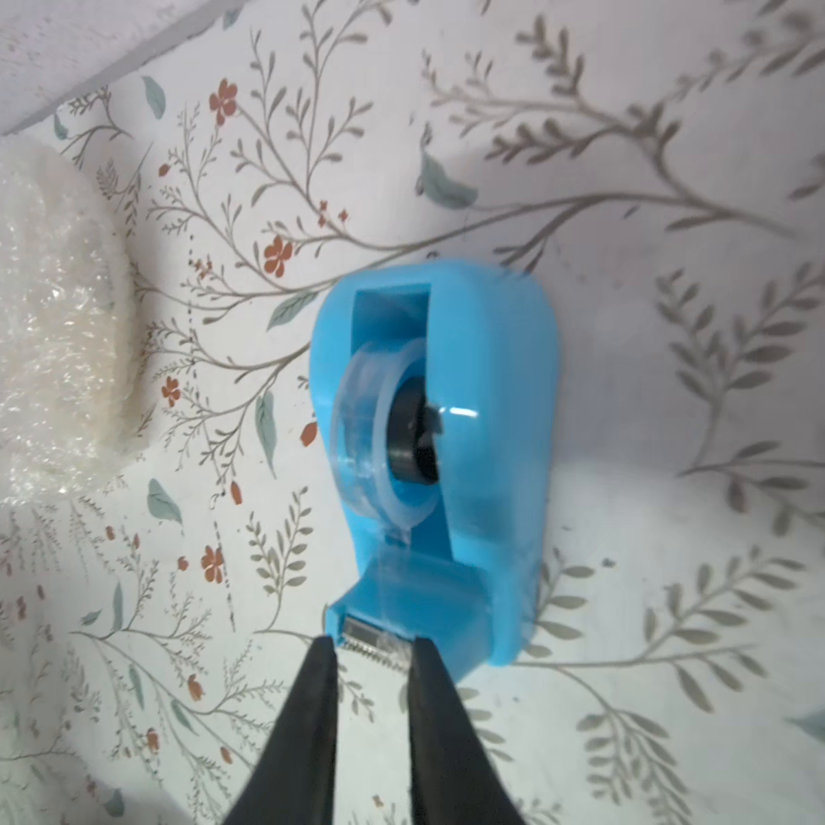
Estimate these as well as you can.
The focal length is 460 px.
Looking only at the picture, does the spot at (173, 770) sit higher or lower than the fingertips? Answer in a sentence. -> The spot at (173, 770) is lower in the picture.
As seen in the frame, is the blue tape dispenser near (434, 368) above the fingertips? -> Yes.
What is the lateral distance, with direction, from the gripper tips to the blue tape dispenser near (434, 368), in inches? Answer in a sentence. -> Centering the tool tip on the blue tape dispenser near (434, 368) calls for a sideways translation of 0.5 inches right.
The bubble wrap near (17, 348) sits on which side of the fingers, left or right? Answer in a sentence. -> With respect to the fingers, the bubble wrap near (17, 348) is located on the left.
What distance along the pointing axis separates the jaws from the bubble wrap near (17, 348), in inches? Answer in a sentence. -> The forward offset of the bubble wrap near (17, 348) from the gripper's fingertips along the gripper's pointing direction is 5.8 inches.
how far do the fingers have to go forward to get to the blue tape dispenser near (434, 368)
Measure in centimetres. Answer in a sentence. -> The axial distance from the jaws to the blue tape dispenser near (434, 368) is 3.2 centimetres.
